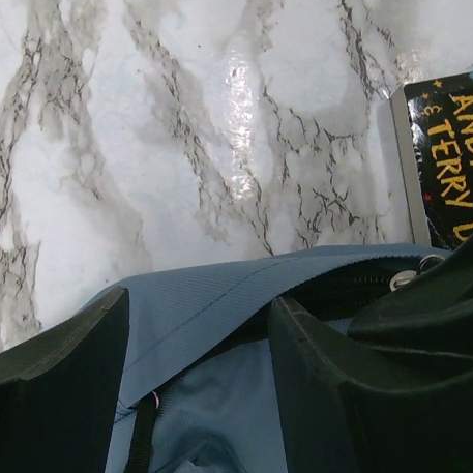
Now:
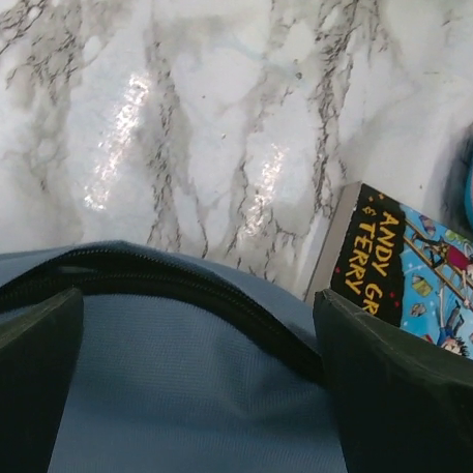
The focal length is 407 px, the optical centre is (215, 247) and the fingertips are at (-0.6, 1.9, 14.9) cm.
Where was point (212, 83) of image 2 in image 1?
[202, 28]
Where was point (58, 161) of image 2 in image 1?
[100, 169]
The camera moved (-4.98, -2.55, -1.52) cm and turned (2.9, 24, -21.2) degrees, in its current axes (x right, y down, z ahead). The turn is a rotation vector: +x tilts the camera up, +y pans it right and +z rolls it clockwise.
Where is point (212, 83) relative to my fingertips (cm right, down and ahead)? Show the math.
Same point in image 1: (202, 28)
Lens distortion: small
Corrected for the turn = (202, 28) rotated by (-2.9, -24, 21.2) degrees = (110, 20)
Parallax in x = 110 - 212 = -102 px
Pixels from centre = 110 - 215 = -105 px
Depth = (focal length · move right - pixels from centre · move ahead) / parallax = (407 · (-4.98) - (-105) · (-1.52)) / (-102) = (-2026.86 - 159.6) / (-102) = -2186.46 / (-102) = 21.4 cm
Right of the camera = (x - centre x) · depth / focal length = (212 - 215) · 21.4 / 407 = -0.2 cm
Down from the camera = (y - centre y) · depth / focal length = (83 - 247) · 21.4 / 407 = -8.6 cm
Offset = (right, down, depth) - fingertips = (-0.2, -8.6, 21.4) - (-0.6, 1.9, 14.9) = (0.4, -10.5, 6.5) cm
Between the fingers? no
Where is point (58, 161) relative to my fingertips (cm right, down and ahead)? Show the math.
Same point in image 1: (100, 169)
Lens distortion: small
Corrected for the turn = (100, 169) rotated by (-2.9, -24, 21.2) degrees = (-71, 95)
Parallax in x = -71 - 58 = -129 px
Pixels from centre = -71 - 215 = -286 px
Depth = (focal length · move right - pixels from centre · move ahead) / parallax = (407 · (-4.98) - (-286) · (-1.52)) / (-129) = (-2026.86 - 434.72) / (-129) = -2461.58 / (-129) = 19.1 cm
Right of the camera = (x - centre x) · depth / focal length = (58 - 215) · 19.1 / 407 = -7.4 cm
Down from the camera = (y - centre y) · depth / focal length = (161 - 247) · 19.1 / 407 = -4.0 cm
Offset = (right, down, depth) - fingertips = (-7.4, -4.0, 19.1) - (-0.6, 1.9, 14.9) = (-6.8, -5.9, 4.2) cm
Between the fingers? no
